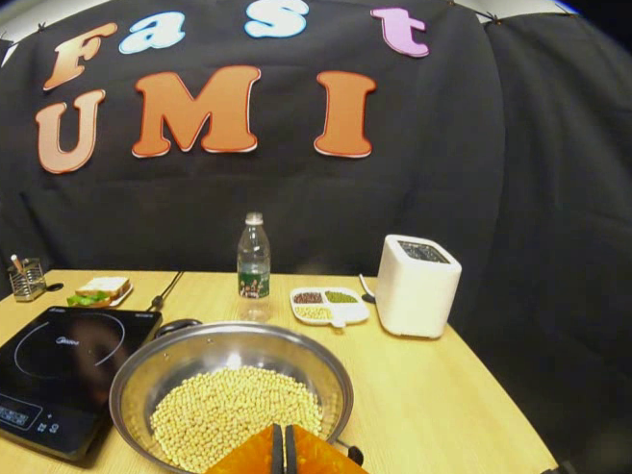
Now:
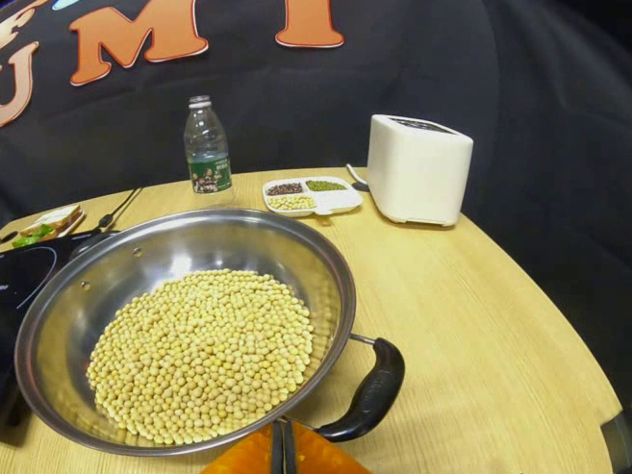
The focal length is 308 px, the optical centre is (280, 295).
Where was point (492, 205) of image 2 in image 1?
[479, 309]
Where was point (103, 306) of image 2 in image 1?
[174, 374]
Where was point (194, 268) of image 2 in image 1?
[246, 364]
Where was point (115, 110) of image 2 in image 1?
[169, 192]
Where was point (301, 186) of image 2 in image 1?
[321, 296]
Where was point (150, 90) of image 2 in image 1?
[201, 179]
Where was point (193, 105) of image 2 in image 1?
[248, 221]
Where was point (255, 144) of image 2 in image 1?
[287, 247]
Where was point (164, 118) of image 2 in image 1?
[211, 208]
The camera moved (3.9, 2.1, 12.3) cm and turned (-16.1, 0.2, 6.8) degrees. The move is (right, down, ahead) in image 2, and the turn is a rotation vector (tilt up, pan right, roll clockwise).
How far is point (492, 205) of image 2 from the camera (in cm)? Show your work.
Match in image 1: (479, 309)
Lens distortion: too large to triangulate
Depth: about 67.5 cm
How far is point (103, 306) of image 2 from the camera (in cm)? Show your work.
Match in image 1: (174, 374)
Lens distortion: too large to triangulate
Depth: about 26.3 cm
